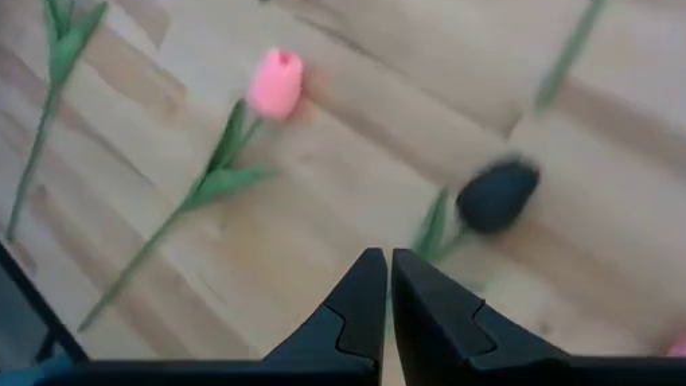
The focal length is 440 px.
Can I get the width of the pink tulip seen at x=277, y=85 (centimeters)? 3.1 centimeters
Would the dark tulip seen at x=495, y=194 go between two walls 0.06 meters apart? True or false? true
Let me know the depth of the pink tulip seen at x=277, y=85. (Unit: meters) 0.284 meters
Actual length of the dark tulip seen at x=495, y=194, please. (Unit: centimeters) 4.7 centimeters
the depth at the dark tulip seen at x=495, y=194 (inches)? 8.9 inches
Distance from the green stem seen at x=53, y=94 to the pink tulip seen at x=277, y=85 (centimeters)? 29.7 centimeters
